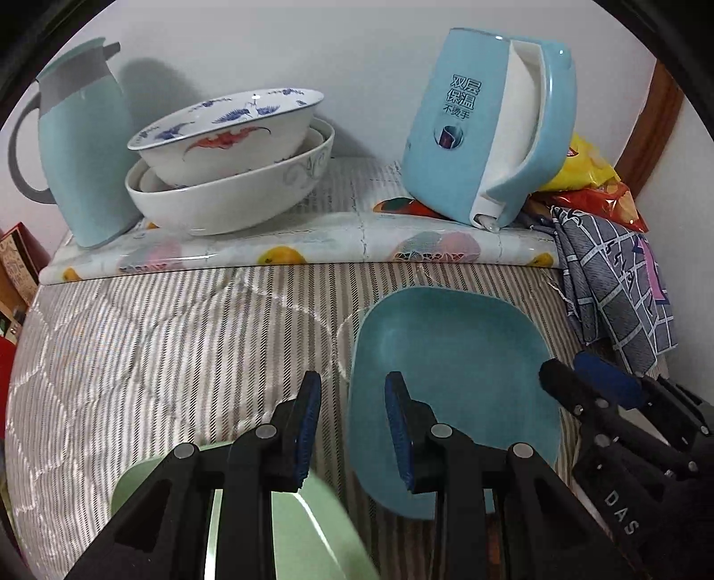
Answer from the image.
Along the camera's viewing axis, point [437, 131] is 20.0 cm out.
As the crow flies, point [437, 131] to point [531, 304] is 18.1 cm.
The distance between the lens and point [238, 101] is 22.6 cm.
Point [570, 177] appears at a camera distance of 23.9 cm.
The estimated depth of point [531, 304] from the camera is 21.9 cm.
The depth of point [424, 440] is 7.6 cm.
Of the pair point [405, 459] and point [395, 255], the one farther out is point [395, 255].
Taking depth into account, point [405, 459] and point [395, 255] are 16.4 cm apart.
